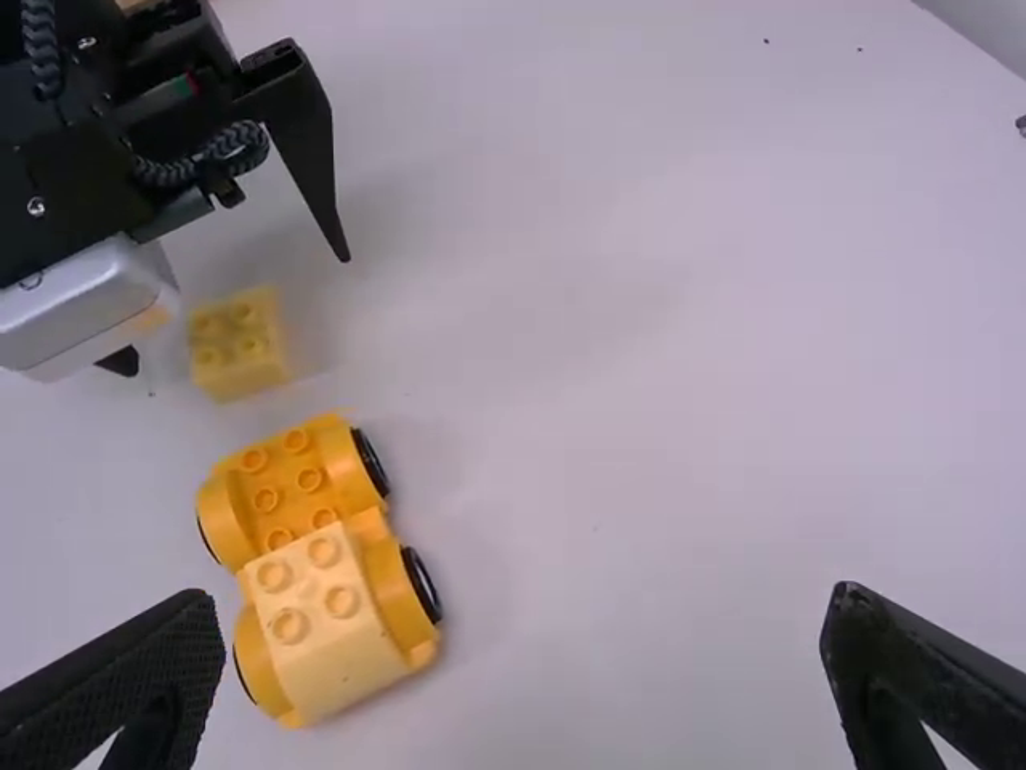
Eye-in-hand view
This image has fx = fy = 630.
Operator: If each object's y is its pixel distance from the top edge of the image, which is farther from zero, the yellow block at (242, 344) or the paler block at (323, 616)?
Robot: the paler block
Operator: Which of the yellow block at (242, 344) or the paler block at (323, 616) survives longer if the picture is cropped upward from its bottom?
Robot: the yellow block
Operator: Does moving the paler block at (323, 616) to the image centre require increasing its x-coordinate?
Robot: yes
